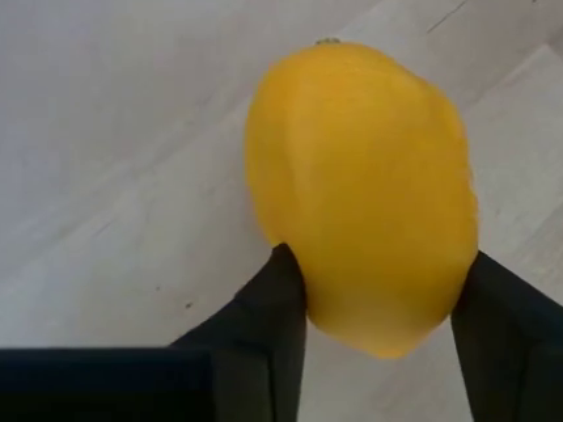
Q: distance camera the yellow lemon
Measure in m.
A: It's 0.092 meters away.
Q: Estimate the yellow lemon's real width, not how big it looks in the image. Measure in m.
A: I'd say 0.056 meters.
